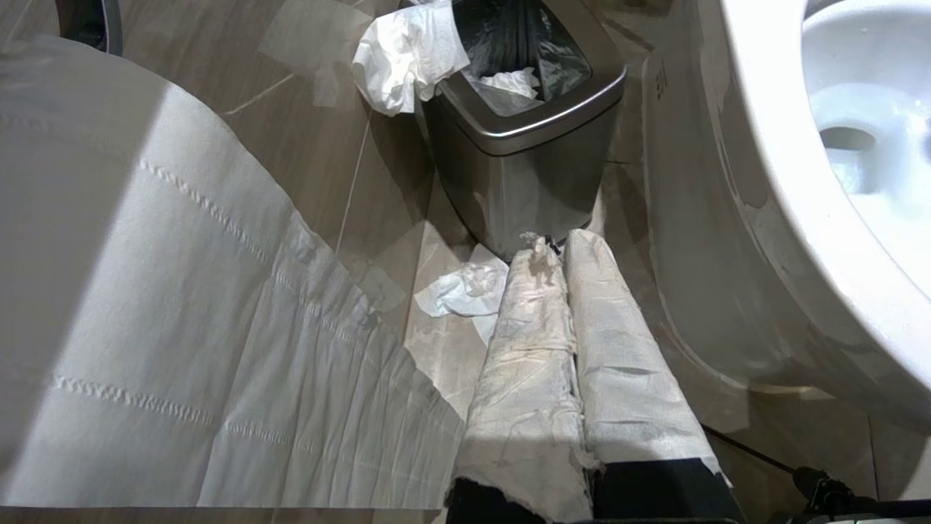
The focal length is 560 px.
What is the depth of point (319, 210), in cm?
46.3
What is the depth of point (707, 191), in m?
0.652
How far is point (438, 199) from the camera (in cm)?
86.8
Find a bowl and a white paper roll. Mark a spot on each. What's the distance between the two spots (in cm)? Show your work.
Bowl: at (889, 198), depth: about 54.9 cm
White paper roll: at (136, 307), depth: about 13.6 cm
Gap across the image: about 48.8 cm
Depth gap = 54.9 - 13.6 = 41.3 cm
Distance = sqrt(gap across the image^2 + depth gap^2) = sqrt(48.8^2 + 41.3^2) = 63.9 cm
